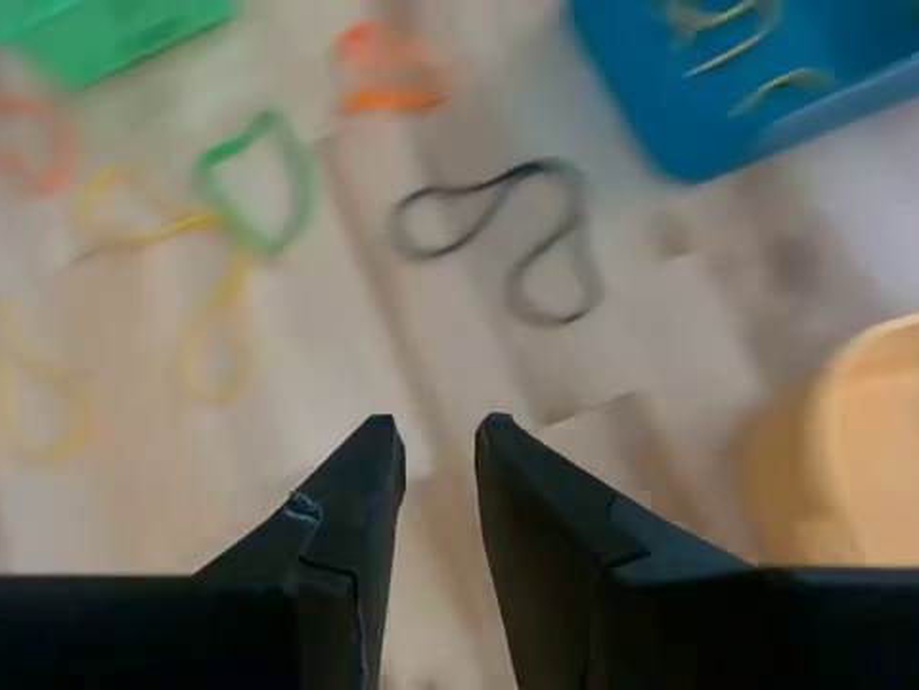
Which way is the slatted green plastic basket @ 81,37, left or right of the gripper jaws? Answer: Left
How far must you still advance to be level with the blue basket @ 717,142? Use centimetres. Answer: 14cm
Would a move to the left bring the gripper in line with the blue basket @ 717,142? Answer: No
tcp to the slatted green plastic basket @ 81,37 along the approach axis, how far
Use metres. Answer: 0.21m
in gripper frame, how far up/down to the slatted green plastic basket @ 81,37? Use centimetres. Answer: Up: 9cm
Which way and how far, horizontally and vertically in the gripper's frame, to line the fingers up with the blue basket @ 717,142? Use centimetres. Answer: Right: 11cm / up: 4cm
